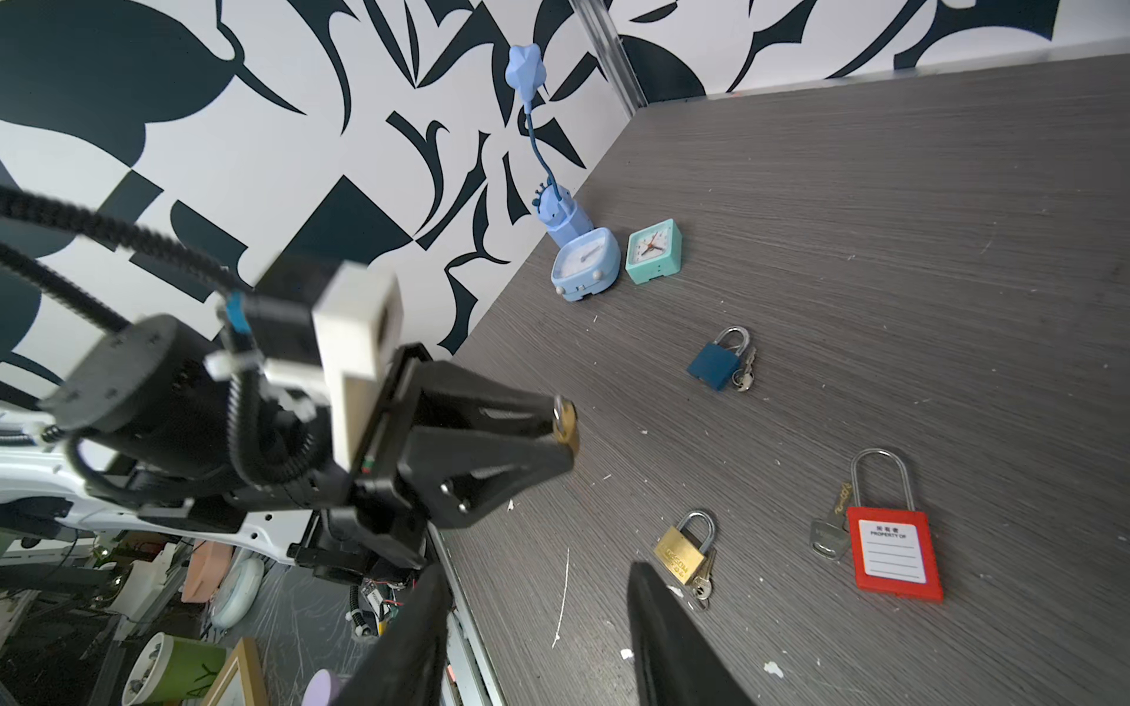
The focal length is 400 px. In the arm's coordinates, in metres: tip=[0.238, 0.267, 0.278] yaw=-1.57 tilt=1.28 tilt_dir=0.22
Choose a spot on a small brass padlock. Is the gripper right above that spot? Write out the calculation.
Small brass padlock: pixel (677, 552)
Spot straight below the gripper: (788, 680)
Gap right in the image ~ -0.050 m
Gap up in the image ~ 0.080 m
Image right, in the arm's axes = (cos(yaw), sin(yaw)) = (cos(-1.57), sin(-1.57)) = (0.001, -1.000)
Image up, in the arm's axes = (-sin(yaw), cos(yaw)) = (1.000, 0.001)
Move = gap right * image right + gap up * image up = -0.050 * (0.001, -1.000) + 0.080 * (1.000, 0.001) = (0.080, 0.050) m
Goal = tip + move = (0.238, 0.267) + (0.080, 0.050) = (0.318, 0.317) m
Distance to move = sqrt(0.080**2 + 0.050**2) = 0.094 m
Lined up (within 0.02 m)? 0.094 >= 0.02, so no
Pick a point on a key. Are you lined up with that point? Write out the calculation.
Key: pixel (830, 540)
Spot straight below the gripper: (788, 680)
Gap right in the image ~ 0.055 m
Gap up in the image ~ 0.068 m
Image right, in the arm's axes = (cos(yaw), sin(yaw)) = (cos(-1.57), sin(-1.57)) = (0.001, -1.000)
Image up, in the arm's axes = (-sin(yaw), cos(yaw)) = (1.000, 0.001)
Move = gap right * image right + gap up * image up = 0.055 * (0.001, -1.000) + 0.068 * (1.000, 0.001) = (0.068, -0.055) m
Goal = tip + move = (0.238, 0.267) + (0.068, -0.055) = (0.306, 0.212) m
Distance to move = sqrt(0.068**2 + (-0.055)**2) = 0.087 m
Lined up (within 0.02 m)? 0.087 >= 0.02, so no
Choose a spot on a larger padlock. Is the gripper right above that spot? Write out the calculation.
Larger padlock: pixel (715, 363)
Spot straight below the gripper: (788, 680)
Gap right in the image ~ 0.029 m (measured parallel to the ground, though from here the point appears left of the landing spot)
Gap up in the image ~ 0.223 m
Image right, in the arm's axes = (cos(yaw), sin(yaw)) = (cos(-1.57), sin(-1.57)) = (0.001, -1.000)
Image up, in the arm's axes = (-sin(yaw), cos(yaw)) = (1.000, 0.001)
Move = gap right * image right + gap up * image up = 0.029 * (0.001, -1.000) + 0.223 * (1.000, 0.001) = (0.223, -0.029) m
Goal = tip + move = (0.238, 0.267) + (0.223, -0.029) = (0.461, 0.238) m
Distance to move = sqrt(0.223**2 + (-0.029)**2) = 0.225 m
Lined up (within 0.02 m)? 0.225 >= 0.02, so no
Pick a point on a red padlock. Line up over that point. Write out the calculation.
Red padlock: pixel (892, 548)
Spot straight below the gripper: (788, 680)
Gap right in the image ~ 0.084 m
Gap up in the image ~ 0.053 m
Image right, in the arm's axes = (cos(yaw), sin(yaw)) = (cos(-1.57), sin(-1.57)) = (0.001, -1.000)
Image up, in the arm's axes = (-sin(yaw), cos(yaw)) = (1.000, 0.001)
Move = gap right * image right + gap up * image up = 0.084 * (0.001, -1.000) + 0.053 * (1.000, 0.001) = (0.053, -0.084) m
Goal = tip + move = (0.238, 0.267) + (0.053, -0.084) = (0.291, 0.183) m
Distance to move = sqrt(0.053**2 + (-0.084)**2) = 0.099 m
Lined up already (within 0.02 m)? 0.099 >= 0.02, so no
